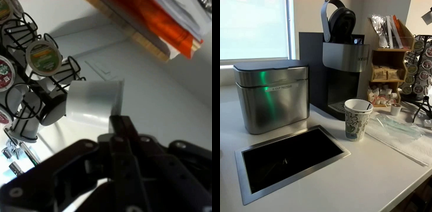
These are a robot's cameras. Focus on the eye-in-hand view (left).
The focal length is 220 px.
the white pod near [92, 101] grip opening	47 millimetres
